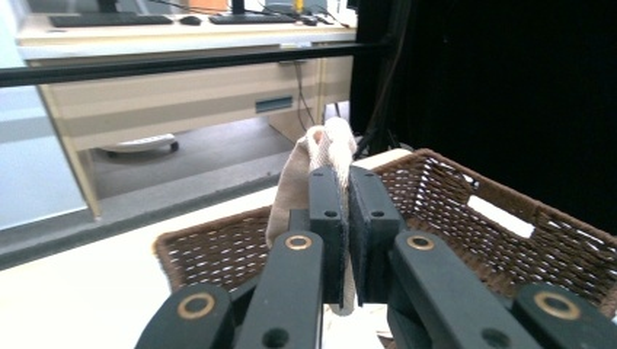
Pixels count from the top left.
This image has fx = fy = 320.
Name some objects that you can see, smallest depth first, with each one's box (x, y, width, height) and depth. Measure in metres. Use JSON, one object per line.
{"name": "brown wicker basket", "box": [154, 206, 117, 85], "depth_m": 0.335}
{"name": "white desk", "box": [0, 150, 407, 199], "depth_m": 0.373}
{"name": "brown wicker basket", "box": [374, 150, 243, 167], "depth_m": 0.475}
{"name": "white desk", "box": [17, 15, 338, 200], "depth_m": 1.215}
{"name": "black keyboard", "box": [49, 13, 124, 15], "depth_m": 1.331}
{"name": "black computer mouse", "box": [179, 16, 23, 10], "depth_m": 1.448}
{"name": "black keyboard", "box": [208, 13, 87, 12], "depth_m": 1.644}

